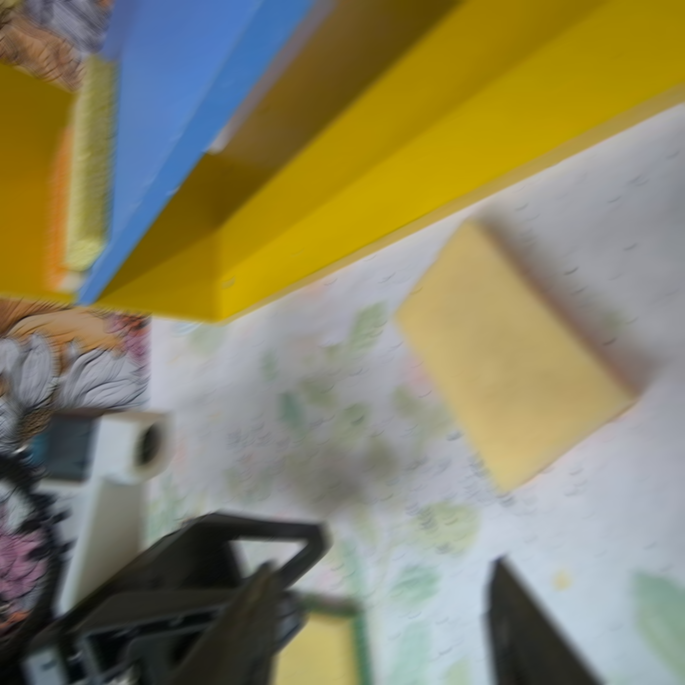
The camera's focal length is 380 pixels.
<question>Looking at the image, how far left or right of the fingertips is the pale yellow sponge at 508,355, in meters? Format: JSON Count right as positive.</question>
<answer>{"right_m": 0.063}</answer>
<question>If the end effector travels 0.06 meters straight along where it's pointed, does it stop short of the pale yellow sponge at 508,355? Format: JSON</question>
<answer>{"result": true}</answer>
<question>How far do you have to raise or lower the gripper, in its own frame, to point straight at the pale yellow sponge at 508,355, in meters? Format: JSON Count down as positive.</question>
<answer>{"down_m": -0.007}</answer>
